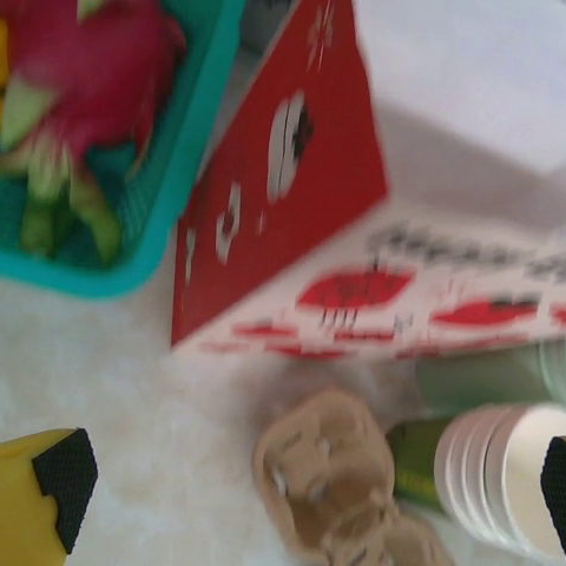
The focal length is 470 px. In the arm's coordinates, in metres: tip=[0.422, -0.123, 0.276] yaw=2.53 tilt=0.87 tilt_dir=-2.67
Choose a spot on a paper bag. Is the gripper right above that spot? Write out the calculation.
Paper bag: at (475, 106)
Going straight down, the gripper lands at: (127, 429)
Offset right in the image: about 0.127 m
Offset up in the image: about 0.171 m
Image right, in the arm's axes = (cos(yaw), sin(yaw)) = (cos(2.53), sin(2.53)) = (-0.819, 0.574)
Image up, in the arm's axes = (-sin(yaw), cos(yaw)) = (-0.574, -0.819)
Move = offset right * image right + offset up * image up = 0.127 * (-0.819, 0.574) + 0.171 * (-0.574, -0.819) = (-0.202, -0.067) m
Goal = tip + move = (0.422, -0.123) + (-0.202, -0.067) = (0.220, -0.190) m
Length of the move = sqrt((-0.202)^2 + (-0.067)^2) = 0.213 m
Lined up (within 0.02 m)? 0.213 >= 0.02, so no
